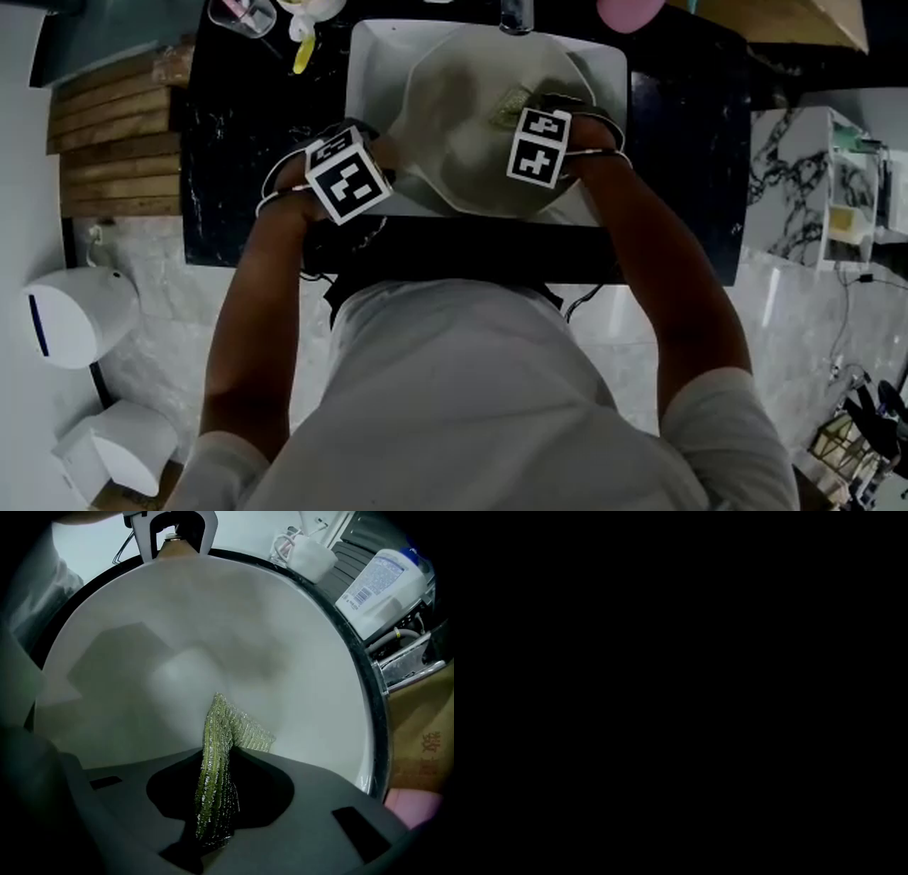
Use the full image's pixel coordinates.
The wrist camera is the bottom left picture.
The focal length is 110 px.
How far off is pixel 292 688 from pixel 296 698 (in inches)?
0.54

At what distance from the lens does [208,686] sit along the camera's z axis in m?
0.128

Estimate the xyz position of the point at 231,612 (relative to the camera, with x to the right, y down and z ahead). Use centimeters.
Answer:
(0.7, -10.7, 12.3)

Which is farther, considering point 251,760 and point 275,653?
point 275,653

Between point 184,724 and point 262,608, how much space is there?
0.175 m

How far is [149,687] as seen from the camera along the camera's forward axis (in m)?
0.112

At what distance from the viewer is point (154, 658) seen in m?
0.120

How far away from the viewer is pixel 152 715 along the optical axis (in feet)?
0.344

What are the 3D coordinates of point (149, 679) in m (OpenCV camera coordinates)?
(-0.094, -0.015, 0.114)

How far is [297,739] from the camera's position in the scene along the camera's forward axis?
4.15 inches

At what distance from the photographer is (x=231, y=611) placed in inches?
4.80

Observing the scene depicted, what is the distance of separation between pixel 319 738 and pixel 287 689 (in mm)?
74

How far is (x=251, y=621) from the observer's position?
12.9 cm

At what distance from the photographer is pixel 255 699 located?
0.429ft

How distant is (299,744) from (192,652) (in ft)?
0.582

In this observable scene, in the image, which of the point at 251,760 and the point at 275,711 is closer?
the point at 251,760

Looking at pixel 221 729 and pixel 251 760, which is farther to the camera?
pixel 221 729
